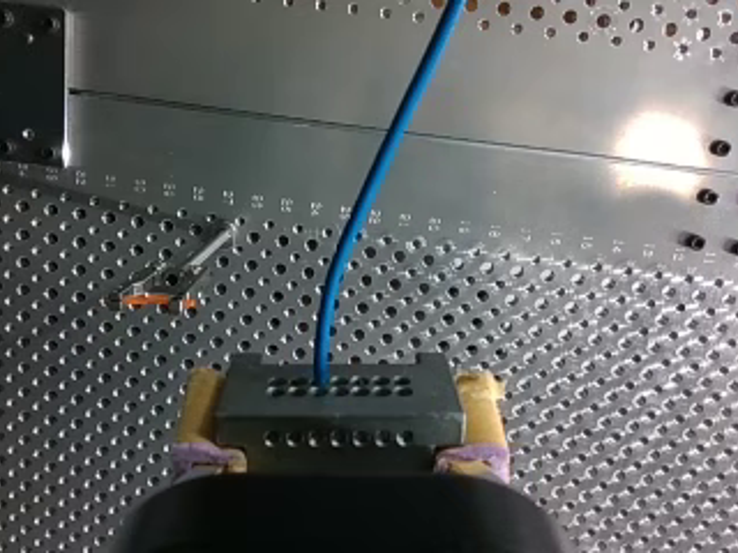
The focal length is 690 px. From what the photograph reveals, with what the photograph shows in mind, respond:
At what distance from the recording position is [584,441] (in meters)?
0.504

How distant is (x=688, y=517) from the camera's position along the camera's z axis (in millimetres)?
518

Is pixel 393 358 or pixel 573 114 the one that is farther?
pixel 393 358

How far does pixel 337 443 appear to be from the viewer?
112 mm

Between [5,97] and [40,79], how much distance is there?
27 mm

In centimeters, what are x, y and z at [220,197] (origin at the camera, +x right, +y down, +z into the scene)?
(-10.0, -5.3, 46.3)

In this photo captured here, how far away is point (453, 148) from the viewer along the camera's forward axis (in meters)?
0.452

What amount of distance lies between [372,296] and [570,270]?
0.133 metres

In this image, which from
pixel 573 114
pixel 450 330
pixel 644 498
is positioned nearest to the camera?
pixel 573 114

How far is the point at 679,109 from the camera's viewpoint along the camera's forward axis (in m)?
0.444

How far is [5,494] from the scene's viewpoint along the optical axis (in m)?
0.525

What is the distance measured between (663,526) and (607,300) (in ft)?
0.603

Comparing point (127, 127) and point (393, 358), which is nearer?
point (127, 127)

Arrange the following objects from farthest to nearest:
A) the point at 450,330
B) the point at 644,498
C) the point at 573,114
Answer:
the point at 644,498, the point at 450,330, the point at 573,114

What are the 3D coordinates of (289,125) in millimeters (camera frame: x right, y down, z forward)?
(-52, -98, 450)

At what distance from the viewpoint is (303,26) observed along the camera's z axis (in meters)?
0.435

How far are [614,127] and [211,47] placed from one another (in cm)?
25.8

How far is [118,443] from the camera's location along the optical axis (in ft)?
1.687

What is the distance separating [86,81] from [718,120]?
1.308 ft

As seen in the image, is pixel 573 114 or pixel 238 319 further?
pixel 238 319

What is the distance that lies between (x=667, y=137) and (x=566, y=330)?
0.455 feet

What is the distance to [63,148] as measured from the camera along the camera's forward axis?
452mm

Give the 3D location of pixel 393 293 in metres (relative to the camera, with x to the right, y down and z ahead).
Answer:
(0.017, 0.012, 0.478)
